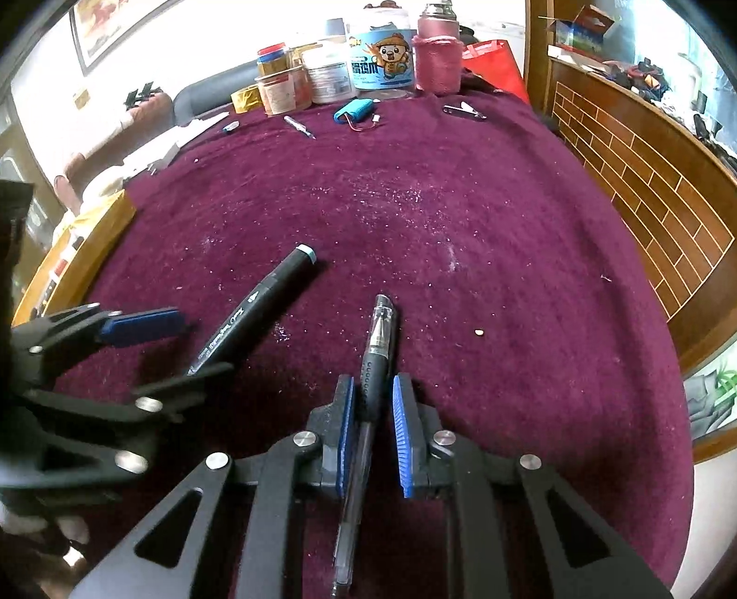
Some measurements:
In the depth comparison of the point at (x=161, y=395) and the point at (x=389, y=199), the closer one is the point at (x=161, y=395).
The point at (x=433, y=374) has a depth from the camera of 12.9 centimeters.
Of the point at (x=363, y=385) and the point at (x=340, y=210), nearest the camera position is the point at (x=363, y=385).
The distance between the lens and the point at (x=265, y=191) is 24.2 centimeters.
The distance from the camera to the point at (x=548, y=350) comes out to 12.5 centimeters.
